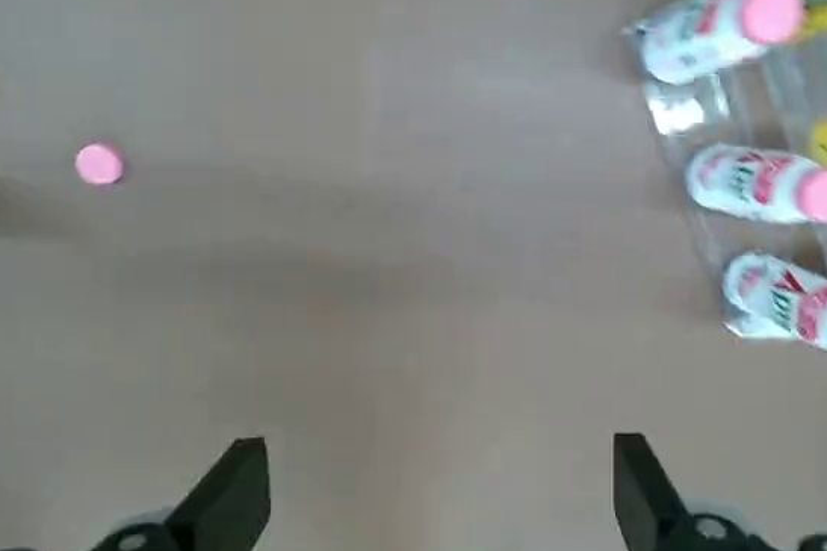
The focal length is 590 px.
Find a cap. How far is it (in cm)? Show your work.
Location: (97, 165)
Endpoints: (74, 164), (124, 164)
Span in the image = 124 - 74 = 50 px
True span ≈ 5.0 cm
Distance from the camera = focal length · true span / span in the image = 590 · 5.0 / 50 = 59.0 cm
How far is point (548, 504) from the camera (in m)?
0.676
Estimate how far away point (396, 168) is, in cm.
60.5
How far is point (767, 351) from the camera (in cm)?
65.5
